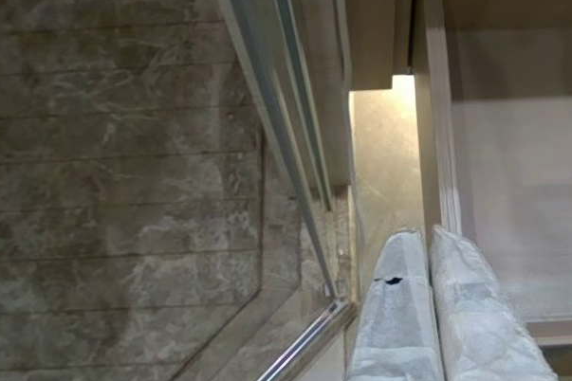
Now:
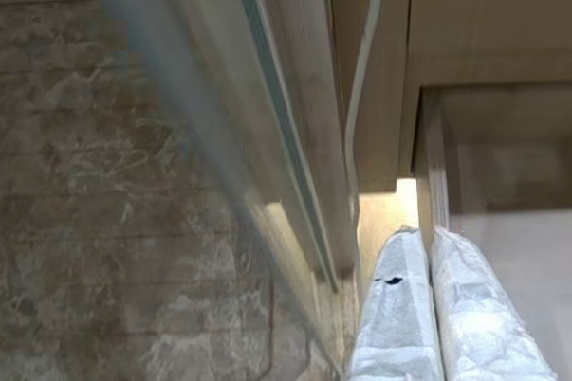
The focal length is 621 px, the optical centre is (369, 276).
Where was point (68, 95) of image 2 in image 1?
[49, 16]
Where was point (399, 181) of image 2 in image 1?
[396, 77]
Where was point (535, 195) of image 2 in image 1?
[540, 80]
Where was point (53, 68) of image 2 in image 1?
out of view
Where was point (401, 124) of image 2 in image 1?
out of view
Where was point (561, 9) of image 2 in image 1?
out of view
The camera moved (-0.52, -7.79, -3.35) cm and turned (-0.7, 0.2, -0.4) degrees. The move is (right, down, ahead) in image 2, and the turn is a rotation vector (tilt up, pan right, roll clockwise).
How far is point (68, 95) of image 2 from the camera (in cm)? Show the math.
Same point in image 1: (49, 16)
Lens distortion: small
With the camera's turn undone = (49, 16) rotated by (0.7, -0.2, 0.4) degrees = (46, 4)
Parallax in y = 4 - 95 = -91 px
Pixels from centre = 4 - 276 = -272 px
Depth = (focal length · move down - pixels from centre · move ahead) / parallax = (621 · (-7.79) - (-272) · (-3.35)) / (-91) = (-4837.59 - 911.2) / (-91) = -5748.79 / (-91) = 63.2 cm
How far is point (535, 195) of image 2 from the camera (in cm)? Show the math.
Same point in image 1: (540, 80)
Lens distortion: small
With the camera's turn undone = (540, 80) rotated by (0.7, -0.2, 0.4) degrees = (540, 73)
Parallax in y = 73 - 195 = -122 px
Pixels from centre = 73 - 276 = -203 px
Depth = (focal length · move down - pixels from centre · move ahead) / parallax = (621 · (-7.79) - (-203) · (-3.35)) / (-122) = (-4837.59 - 680.05) / (-122) = -5517.64 / (-122) = 45.2 cm
